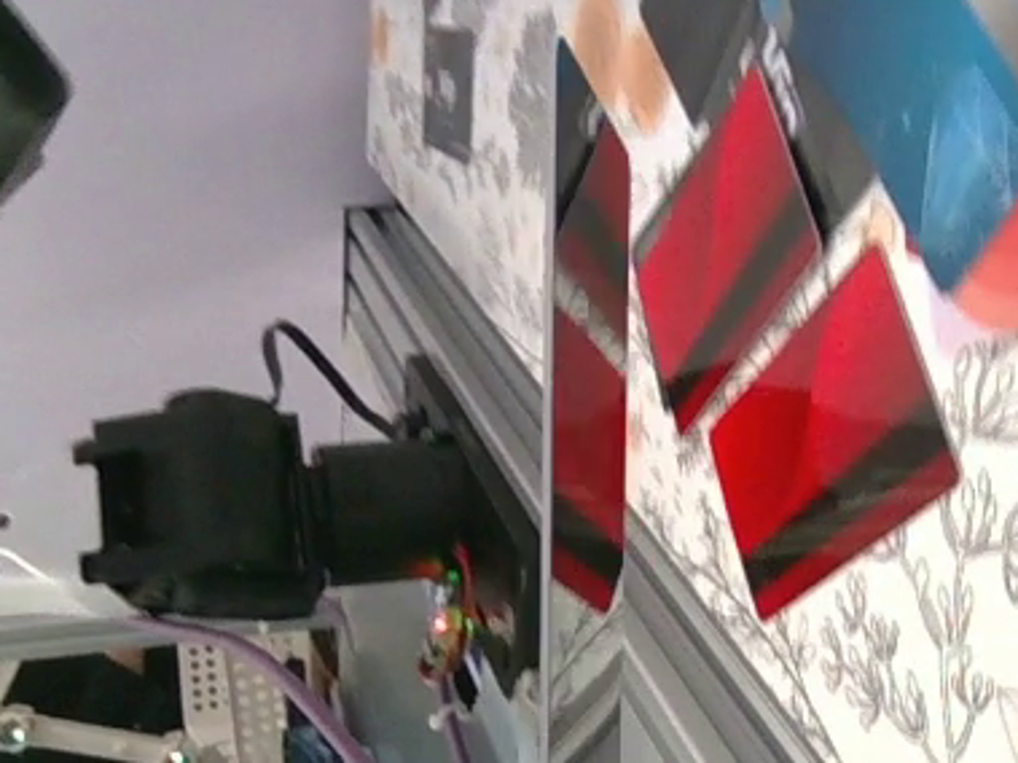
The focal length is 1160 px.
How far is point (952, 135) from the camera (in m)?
0.200
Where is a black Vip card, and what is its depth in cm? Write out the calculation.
Position in the image: (449, 44)
Endpoints: (448, 28), (448, 154)
Apparent size = 154 - 28 = 126 px
Actual size: about 5.3 cm
Distance = focal length * actual size / apparent size = 1160 * 5.3 / 126 = 48.8 cm
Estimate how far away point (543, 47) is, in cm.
39.4
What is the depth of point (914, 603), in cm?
22.6
